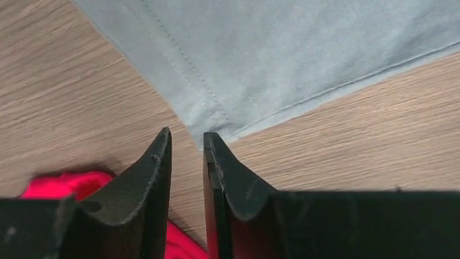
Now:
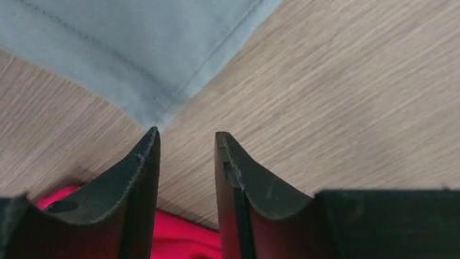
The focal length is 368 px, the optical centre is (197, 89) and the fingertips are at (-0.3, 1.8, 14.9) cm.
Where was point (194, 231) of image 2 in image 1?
[180, 238]
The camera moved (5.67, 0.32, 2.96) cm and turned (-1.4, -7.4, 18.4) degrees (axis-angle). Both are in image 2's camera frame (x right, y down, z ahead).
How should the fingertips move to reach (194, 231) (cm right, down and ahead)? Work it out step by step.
In image 1: (180, 238)
Lens distortion: small
With the camera's turn undone = (180, 238) rotated by (1.4, 7.4, -18.4) degrees = (273, 219)
Disparity in x = 273 - 194 = 79 px
Pixels from centre = 273 - 197 = 76 px
Depth = (focal length * move right - pixels from centre * move ahead) / disparity = (368 * 5.67 - 76 * 2.96) / 79 = (2086.56 - 224.96) / 79 = 1861.6 / 79 = 23.6 cm
Right of the camera = (x - centre x) * depth / focal length = (194 - 197) * 23.6 / 368 = -0.2 cm
Down from the camera = (y - centre y) * depth / focal length = (231 - 89) * 23.6 / 368 = 9.1 cm
From the fingertips = (right, down, depth) - fingertips = (-0.2, 9.1, 23.6) - (-0.3, 1.8, 14.9) = (0.1, 7.3, 8.7) cm
Would closing now pinch that exact spot? no
